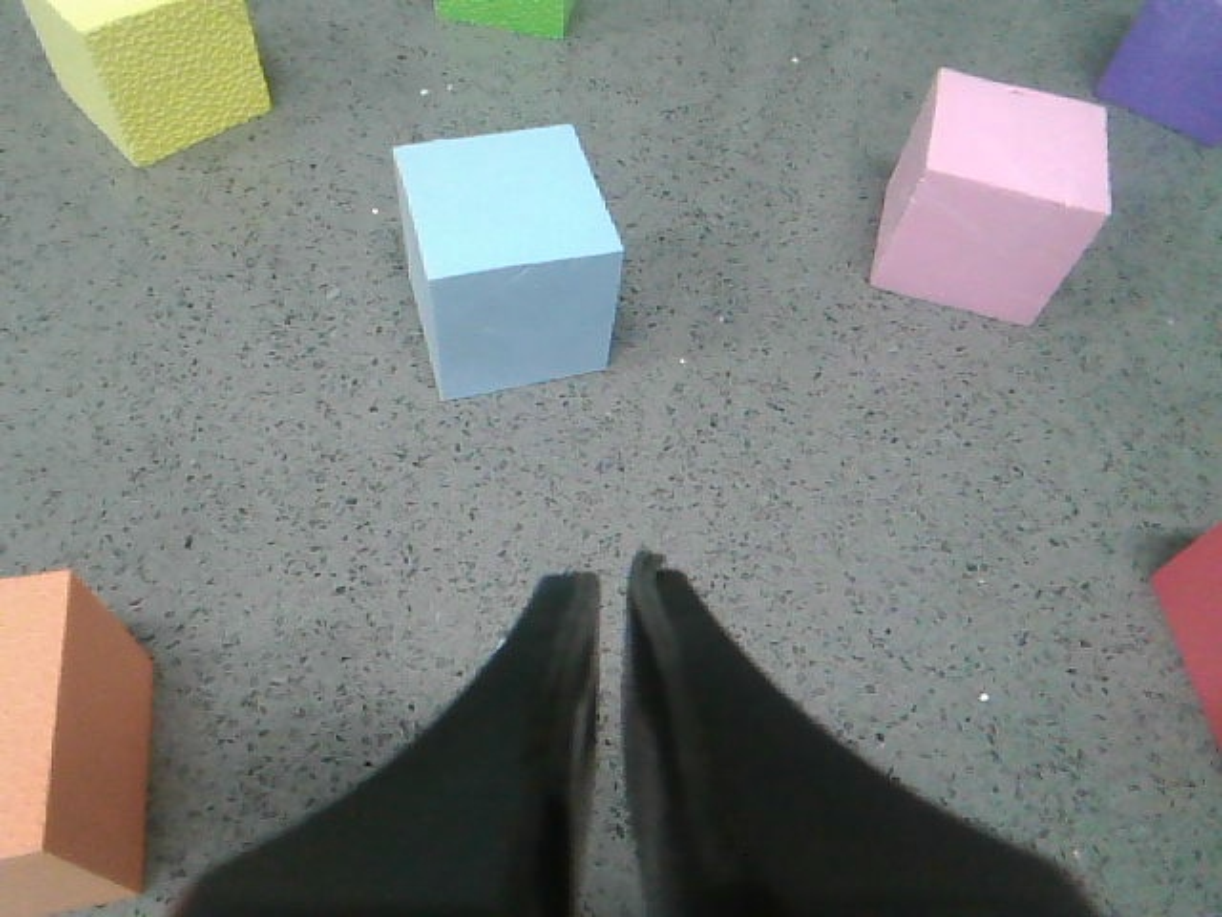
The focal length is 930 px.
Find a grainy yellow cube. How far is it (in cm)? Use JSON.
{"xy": [163, 71], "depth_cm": 34.9}
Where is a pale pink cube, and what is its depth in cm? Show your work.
Location: (999, 195)
Edge pixels: (971, 309), (1026, 89)
Size in pixels = √((1026 − 971)² + (309 − 89)²) = 227 px
Real size ≈ 8.1 cm
Depth = focal length × real size / size in pixels = 930 × 8.1 / 227 = 33.2 cm
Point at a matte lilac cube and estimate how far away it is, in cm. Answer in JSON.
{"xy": [1165, 75], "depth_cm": 42.6}
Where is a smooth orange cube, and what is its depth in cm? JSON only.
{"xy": [73, 669], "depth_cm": 20.6}
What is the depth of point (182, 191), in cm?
36.4
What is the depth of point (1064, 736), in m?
0.27
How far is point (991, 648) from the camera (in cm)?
28.5
